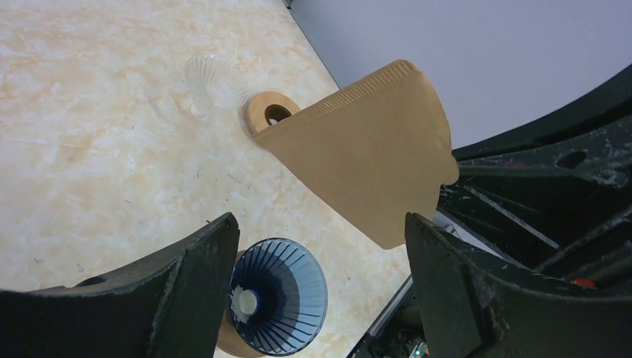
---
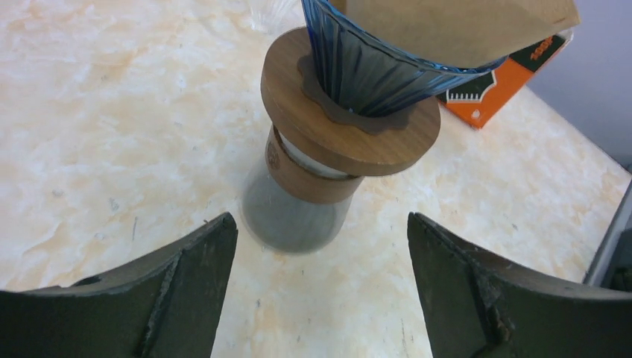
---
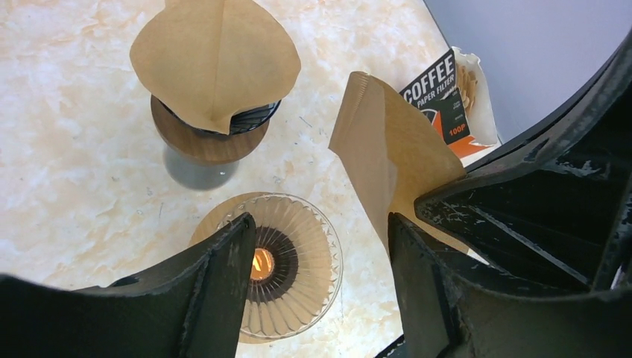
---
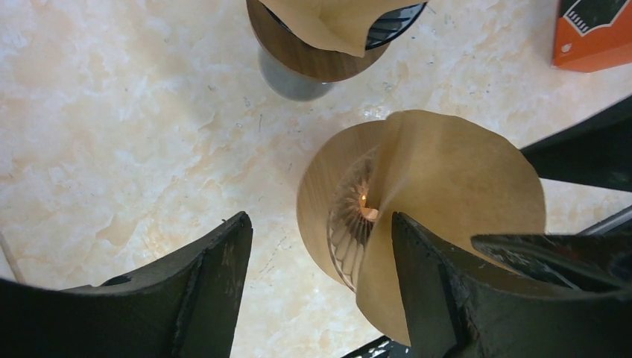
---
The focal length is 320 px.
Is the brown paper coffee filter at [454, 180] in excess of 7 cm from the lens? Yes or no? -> yes
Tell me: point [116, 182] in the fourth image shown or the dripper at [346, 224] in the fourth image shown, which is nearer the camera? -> dripper at [346, 224] in the fourth image shown
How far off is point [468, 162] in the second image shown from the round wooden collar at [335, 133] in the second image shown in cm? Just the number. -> 29.5
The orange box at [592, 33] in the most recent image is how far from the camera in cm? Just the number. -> 33.9
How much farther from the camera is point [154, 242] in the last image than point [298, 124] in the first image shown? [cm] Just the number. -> 16.5
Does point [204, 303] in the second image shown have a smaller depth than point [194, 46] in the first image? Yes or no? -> yes
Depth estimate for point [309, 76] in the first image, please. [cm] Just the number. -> 72.9
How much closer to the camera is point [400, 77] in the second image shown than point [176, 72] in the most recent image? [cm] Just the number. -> 20.6
